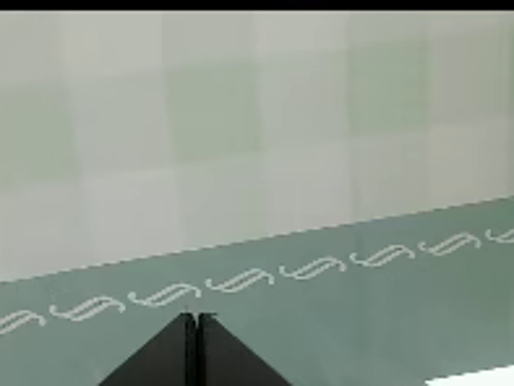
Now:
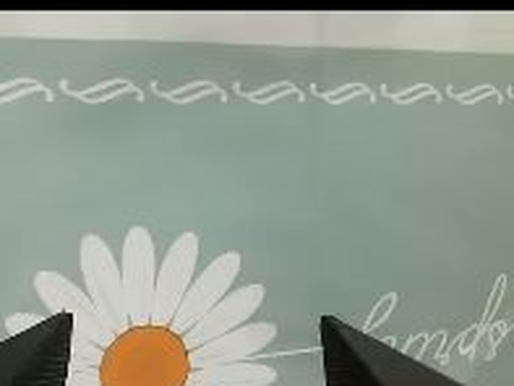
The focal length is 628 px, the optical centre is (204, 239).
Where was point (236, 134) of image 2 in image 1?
[286, 308]
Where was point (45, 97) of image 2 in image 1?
[118, 308]
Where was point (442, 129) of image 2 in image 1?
[483, 269]
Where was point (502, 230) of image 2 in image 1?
out of view
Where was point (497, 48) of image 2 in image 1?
out of view
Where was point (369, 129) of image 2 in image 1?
[410, 282]
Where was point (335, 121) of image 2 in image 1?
[377, 281]
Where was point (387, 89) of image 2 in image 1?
[426, 245]
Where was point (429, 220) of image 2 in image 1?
[473, 349]
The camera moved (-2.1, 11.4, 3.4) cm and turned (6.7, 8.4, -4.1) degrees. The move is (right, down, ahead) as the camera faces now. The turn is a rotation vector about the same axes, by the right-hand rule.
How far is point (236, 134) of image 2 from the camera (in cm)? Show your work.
Same point in image 1: (286, 308)
Lens distortion: small
With the camera's turn undone = (286, 308) rotated by (-6.7, -8.4, 4.1) degrees = (186, 385)
Shift in y = 385 - 134 = 251 px
Pixels from centre = 385 - 239 = 146 px
Depth = (focal length · move down - pixels from centre · move ahead) / shift = (628 · 11.4 - 146 · 3.4) / 251 = (7159.2 - 496.4) / 251 = 6662.8 / 251 = 26.5 cm
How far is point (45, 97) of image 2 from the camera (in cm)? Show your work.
Same point in image 1: (118, 308)
Lens distortion: small
With the camera's turn undone = (118, 308) rotated by (-6.7, -8.4, 4.1) degrees = (11, 377)
Shift in y = 377 - 97 = 280 px
Pixels from centre = 377 - 239 = 138 px
Depth = (focal length · move down - pixels from centre · move ahead) / shift = (628 · 11.4 - 138 · 3.4) / 280 = (7159.2 - 469.2) / 280 = 6690 / 280 = 23.9 cm
